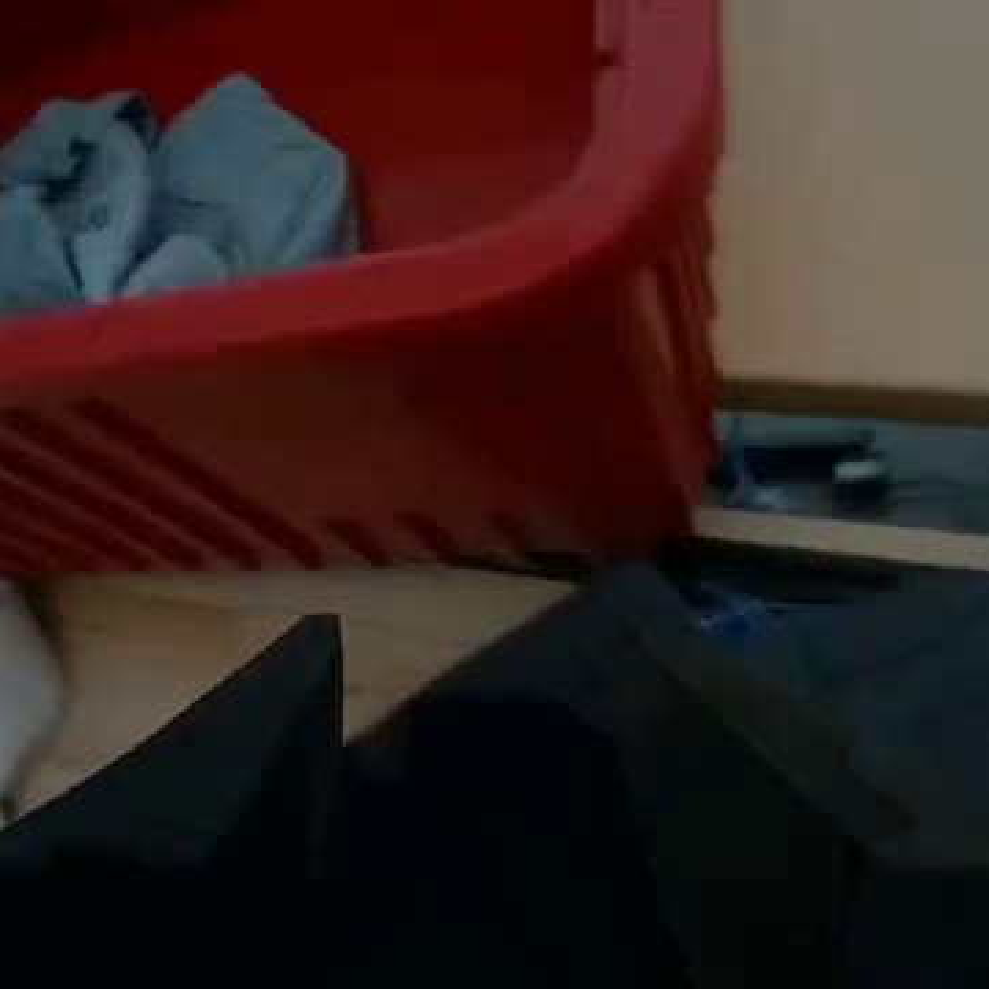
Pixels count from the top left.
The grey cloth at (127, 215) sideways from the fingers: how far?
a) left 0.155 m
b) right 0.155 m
a)
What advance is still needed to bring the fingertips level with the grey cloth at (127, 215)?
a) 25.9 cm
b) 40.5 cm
b)
